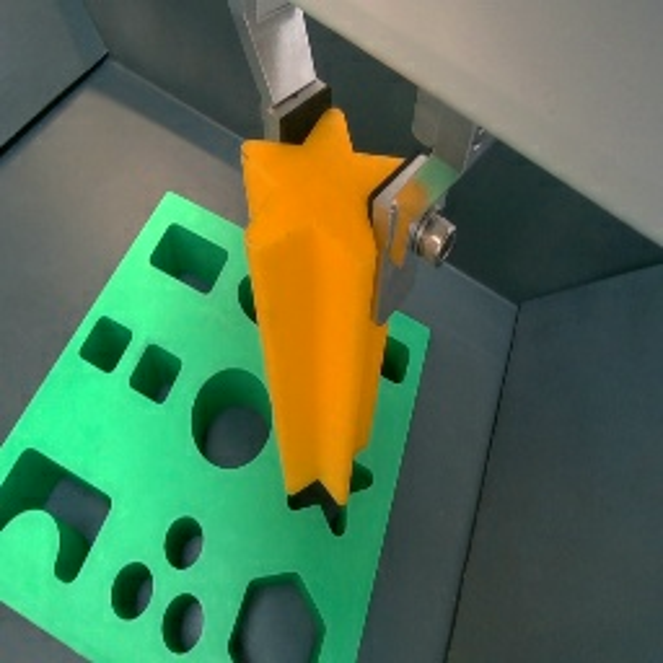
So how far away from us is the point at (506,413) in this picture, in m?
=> about 0.34 m
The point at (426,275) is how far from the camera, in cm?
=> about 39 cm
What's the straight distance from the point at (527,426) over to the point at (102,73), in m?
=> about 0.51 m
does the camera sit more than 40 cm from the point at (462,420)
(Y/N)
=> N
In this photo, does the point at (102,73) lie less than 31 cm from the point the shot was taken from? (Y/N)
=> N
